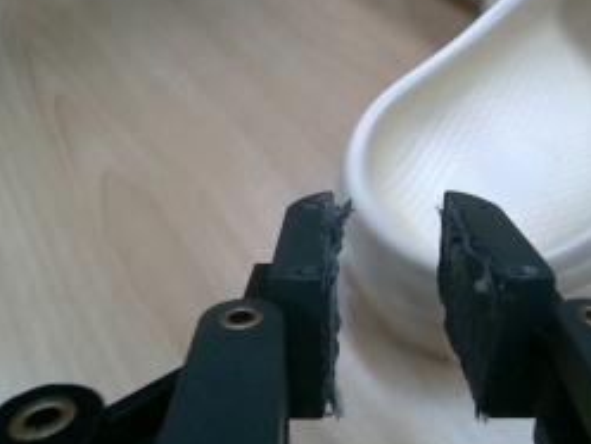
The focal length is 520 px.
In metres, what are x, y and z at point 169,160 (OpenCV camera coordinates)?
(-0.051, -0.026, 0.219)

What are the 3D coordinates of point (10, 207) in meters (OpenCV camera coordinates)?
(-0.113, -0.006, 0.219)

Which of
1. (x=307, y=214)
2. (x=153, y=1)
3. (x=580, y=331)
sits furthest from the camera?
(x=153, y=1)

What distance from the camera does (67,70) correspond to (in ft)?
0.858

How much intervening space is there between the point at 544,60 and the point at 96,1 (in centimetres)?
23.6

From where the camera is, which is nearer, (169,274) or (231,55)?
(169,274)

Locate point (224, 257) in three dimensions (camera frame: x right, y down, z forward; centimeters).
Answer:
(-2.5, 1.3, 19.0)

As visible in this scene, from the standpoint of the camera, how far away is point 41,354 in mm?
181

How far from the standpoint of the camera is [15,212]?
217 millimetres

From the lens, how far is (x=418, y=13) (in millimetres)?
248

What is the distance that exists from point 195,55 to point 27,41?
0.312 ft

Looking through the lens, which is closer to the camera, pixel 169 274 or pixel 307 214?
pixel 307 214

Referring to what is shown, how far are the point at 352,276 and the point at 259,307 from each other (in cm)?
9.9

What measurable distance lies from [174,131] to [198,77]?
0.111 ft

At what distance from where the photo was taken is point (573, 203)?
17.4 centimetres

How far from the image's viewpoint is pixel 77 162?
0.226 meters

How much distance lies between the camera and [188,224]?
7.89 inches

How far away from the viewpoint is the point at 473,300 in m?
0.082

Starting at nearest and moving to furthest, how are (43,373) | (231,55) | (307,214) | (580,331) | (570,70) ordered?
(580,331)
(307,214)
(43,373)
(570,70)
(231,55)

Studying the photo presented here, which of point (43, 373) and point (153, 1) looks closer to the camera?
point (43, 373)

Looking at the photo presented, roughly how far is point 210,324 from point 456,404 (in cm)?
10.6

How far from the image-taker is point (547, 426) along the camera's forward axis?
7.1 cm

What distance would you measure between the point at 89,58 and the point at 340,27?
12.5 centimetres
